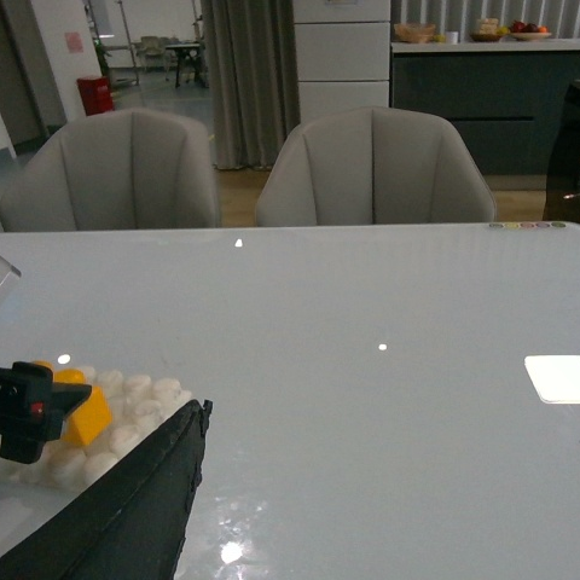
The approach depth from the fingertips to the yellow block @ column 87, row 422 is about 20.1 cm.
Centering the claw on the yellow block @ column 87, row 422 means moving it 21.3 cm to the left and 20.7 cm down.
